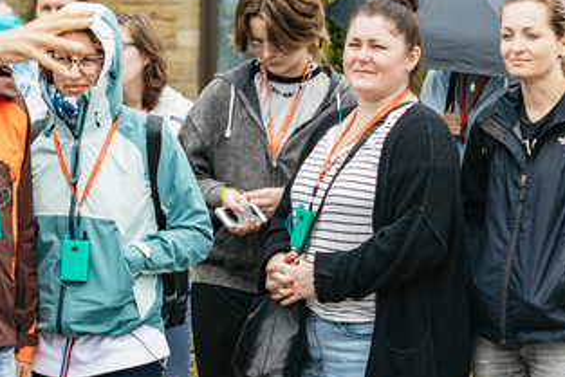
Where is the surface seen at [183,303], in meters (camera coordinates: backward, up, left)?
(-5.37, -0.44, 0.38)

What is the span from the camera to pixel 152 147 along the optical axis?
4.60 metres

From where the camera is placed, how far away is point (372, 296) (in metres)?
4.56

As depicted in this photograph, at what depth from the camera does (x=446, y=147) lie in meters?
4.54

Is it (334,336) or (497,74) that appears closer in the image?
(334,336)

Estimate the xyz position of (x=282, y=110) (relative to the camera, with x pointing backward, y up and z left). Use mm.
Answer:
(-5222, 284, 0)

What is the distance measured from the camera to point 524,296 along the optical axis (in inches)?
177

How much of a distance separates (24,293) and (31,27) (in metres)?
1.22

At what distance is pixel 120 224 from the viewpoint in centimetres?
446

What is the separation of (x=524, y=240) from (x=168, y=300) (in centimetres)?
127

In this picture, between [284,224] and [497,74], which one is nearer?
[284,224]

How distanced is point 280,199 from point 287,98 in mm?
515

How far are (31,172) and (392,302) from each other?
47.3 inches

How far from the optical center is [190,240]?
4.51 metres

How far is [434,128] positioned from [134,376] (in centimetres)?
123

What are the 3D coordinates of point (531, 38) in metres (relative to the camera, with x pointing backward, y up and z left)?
(-4.63, 0.49, -0.81)

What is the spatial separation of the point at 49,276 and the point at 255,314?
0.69m

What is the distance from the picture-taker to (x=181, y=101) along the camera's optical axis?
636 cm

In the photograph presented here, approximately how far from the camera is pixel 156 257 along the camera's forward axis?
4439mm

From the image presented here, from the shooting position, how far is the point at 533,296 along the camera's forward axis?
4.49m
